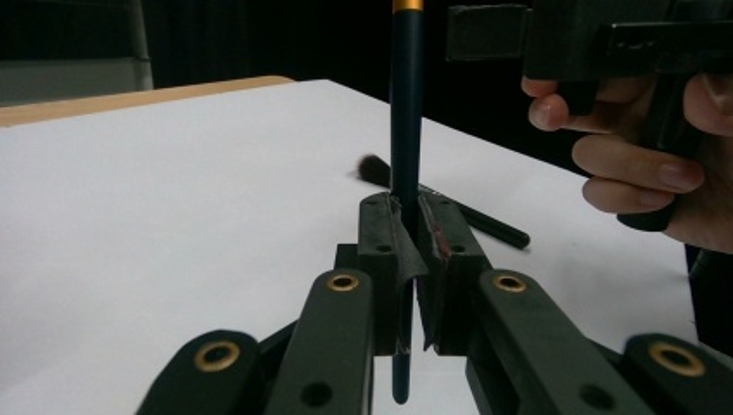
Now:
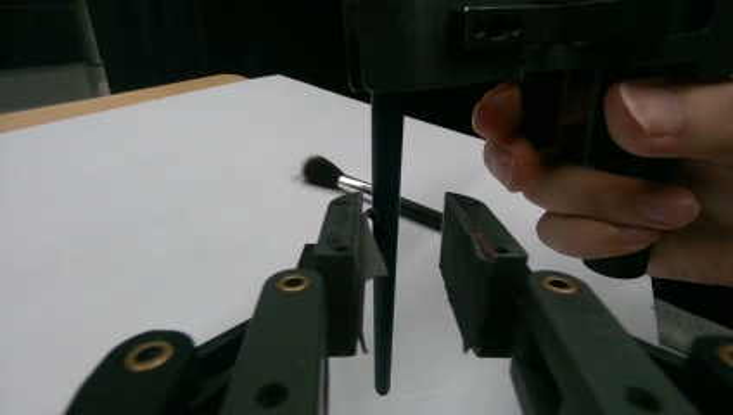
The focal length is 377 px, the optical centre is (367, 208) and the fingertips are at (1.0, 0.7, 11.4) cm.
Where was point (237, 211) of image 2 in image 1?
[300, 200]
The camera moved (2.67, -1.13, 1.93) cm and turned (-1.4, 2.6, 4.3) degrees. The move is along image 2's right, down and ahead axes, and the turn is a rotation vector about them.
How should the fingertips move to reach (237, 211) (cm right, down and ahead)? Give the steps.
In image 1: (300, 200)
Lens distortion: small
Without the rotation = (300, 200) rotated by (1.4, -2.6, -4.3) degrees = (281, 196)
Parallax in x = 281 - 237 = 44 px
Pixels from centre = 281 - 367 = -86 px
Depth = (focal length * move right - pixels from centre * move ahead) / parallax = (377 * 2.67 - (-86) * 1.93) / 44 = (1006.59 - (-165.98)) / 44 = 1172.57 / 44 = 26.6 cm
Right of the camera = (x - centre x) * depth / focal length = (237 - 367) * 26.6 / 377 = -9.2 cm
Down from the camera = (y - centre y) * depth / focal length = (211 - 208) * 26.6 / 377 = 0.2 cm
From the fingertips = (right, down, depth) - fingertips = (-9.2, 0.2, 26.6) - (1.0, 0.7, 11.4) = (-10.2, -0.5, 15.2) cm
Would the fingertips close on that exact spot? no
